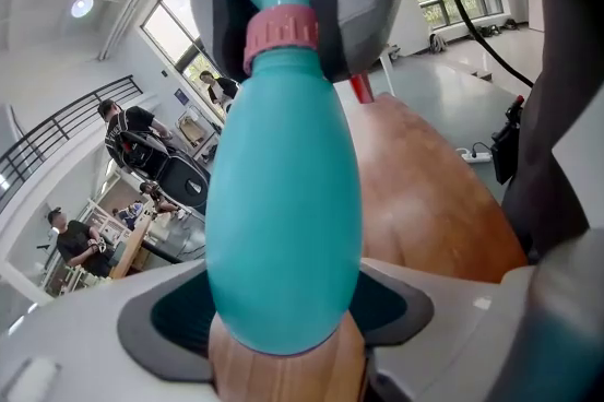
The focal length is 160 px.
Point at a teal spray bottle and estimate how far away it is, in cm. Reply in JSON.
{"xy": [284, 196], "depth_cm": 6.8}
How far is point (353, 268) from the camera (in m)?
0.079
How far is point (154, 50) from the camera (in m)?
2.888
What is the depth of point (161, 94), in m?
3.663
